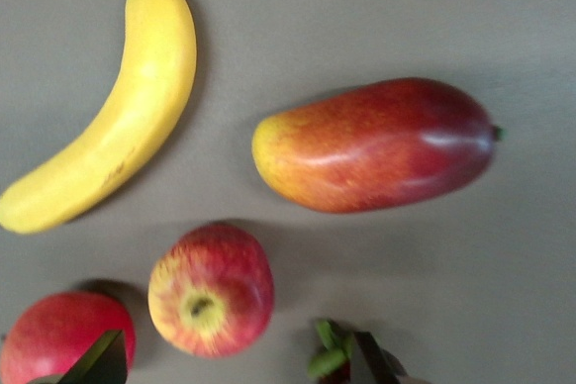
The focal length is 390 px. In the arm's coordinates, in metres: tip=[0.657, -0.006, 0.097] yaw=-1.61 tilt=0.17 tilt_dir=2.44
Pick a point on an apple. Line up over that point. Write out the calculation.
Apple: pixel (212, 291)
Where the gripper would land: (249, 313)
Error right in the picture ≈ -0.019 m
Error up in the picture ≈ 0.011 m
Picture right, in the arm's axes = (cos(yaw), sin(yaw)) = (cos(-1.61), sin(-1.61)) = (-0.039, -0.999)
Picture up, in the arm's axes = (-sin(yaw), cos(yaw)) = (0.999, -0.039)
Move = error right × picture right + error up × picture up = -0.019 × (-0.039, -0.999) + 0.011 × (0.999, -0.039) = (0.012, 0.019) m
New position = tip + move = (0.657, -0.006) + (0.012, 0.019) = (0.669, 0.013) m
Length of the move = √(0.012² + 0.019²) = 0.022 m
Lined up before the move (within 0.02 m)? 0.022 ≥ 0.02, so no
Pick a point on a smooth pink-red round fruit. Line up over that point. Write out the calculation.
Smooth pink-red round fruit: pixel (57, 329)
Where the gripper would land: (249, 313)
Error right in the picture ≈ -0.117 m
Error up in the picture ≈ -0.022 m
Picture right, in the arm's axes = (cos(yaw), sin(yaw)) = (cos(-1.61), sin(-1.61)) = (-0.039, -0.999)
Picture up, in the arm's axes = (-sin(yaw), cos(yaw)) = (0.999, -0.039)
Move = error right × picture right + error up × picture up = -0.117 × (-0.039, -0.999) + (-0.022) × (0.999, -0.039) = (-0.017, 0.118) m
New position = tip + move = (0.657, -0.006) + (-0.017, 0.118) = (0.640, 0.112) m
Length of the move = √((-0.017)² + 0.118²) = 0.119 m
Lined up before the move (within 0.02 m)? 0.119 ≥ 0.02, so no
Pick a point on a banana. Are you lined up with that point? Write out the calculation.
Banana: pixel (147, 98)
Where the gripper would land: (249, 313)
Error right in the picture ≈ -0.054 m
Error up in the picture ≈ 0.109 m
Picture right, in the arm's axes = (cos(yaw), sin(yaw)) = (cos(-1.61), sin(-1.61)) = (-0.039, -0.999)
Picture up, in the arm's axes = (-sin(yaw), cos(yaw)) = (0.999, -0.039)
Move = error right × picture right + error up × picture up = -0.054 × (-0.039, -0.999) + 0.109 × (0.999, -0.039) = (0.111, 0.050) m
New position = tip + move = (0.657, -0.006) + (0.111, 0.050) = (0.768, 0.044) m
Length of the move = √(0.111² + 0.050²) = 0.122 m
Lined up (within 0.02 m)? 0.122 ≥ 0.02, so no
